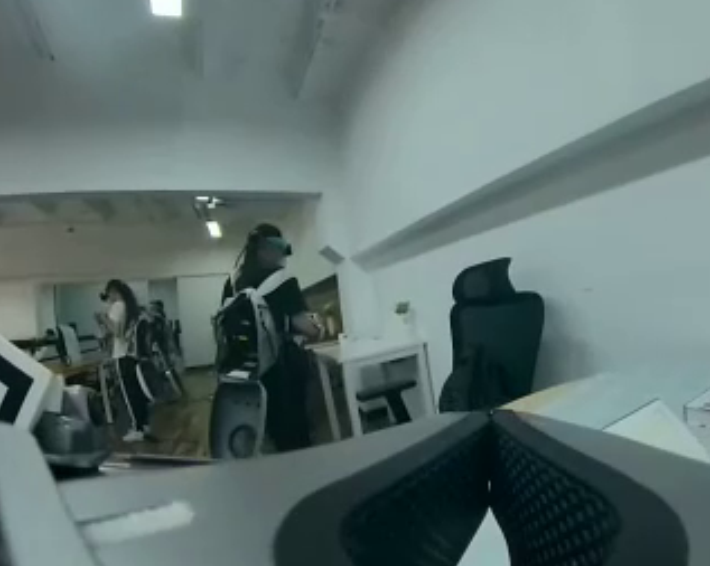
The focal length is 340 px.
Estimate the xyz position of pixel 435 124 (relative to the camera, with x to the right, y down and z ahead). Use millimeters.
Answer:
(371, -821, 1610)

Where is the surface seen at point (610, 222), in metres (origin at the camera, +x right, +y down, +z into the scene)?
(0.822, -0.196, 0.879)

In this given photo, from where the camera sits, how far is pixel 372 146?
2.443m

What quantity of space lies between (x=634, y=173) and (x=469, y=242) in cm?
95.8

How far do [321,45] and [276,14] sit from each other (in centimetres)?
42.3

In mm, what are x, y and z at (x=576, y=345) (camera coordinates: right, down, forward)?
(807, 261, 1077)

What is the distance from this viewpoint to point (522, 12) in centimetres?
94.8

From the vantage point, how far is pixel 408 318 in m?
2.383

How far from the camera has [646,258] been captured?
76.5 cm

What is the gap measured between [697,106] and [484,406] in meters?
1.166

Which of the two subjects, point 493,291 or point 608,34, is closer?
point 608,34

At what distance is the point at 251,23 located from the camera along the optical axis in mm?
2338

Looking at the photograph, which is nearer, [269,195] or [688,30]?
[688,30]

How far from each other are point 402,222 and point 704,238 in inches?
64.72

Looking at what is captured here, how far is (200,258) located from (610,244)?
6400 mm

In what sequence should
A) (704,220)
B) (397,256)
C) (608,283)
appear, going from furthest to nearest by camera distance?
(397,256)
(608,283)
(704,220)

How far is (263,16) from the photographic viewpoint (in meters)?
2.272

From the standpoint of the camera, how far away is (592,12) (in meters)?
0.673

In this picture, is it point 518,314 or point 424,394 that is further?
point 424,394

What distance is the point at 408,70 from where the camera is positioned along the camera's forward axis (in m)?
1.861

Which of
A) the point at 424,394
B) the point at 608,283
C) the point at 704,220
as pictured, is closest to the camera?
the point at 704,220

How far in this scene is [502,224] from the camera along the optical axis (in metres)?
1.413

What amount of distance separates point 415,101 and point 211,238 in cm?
532.4
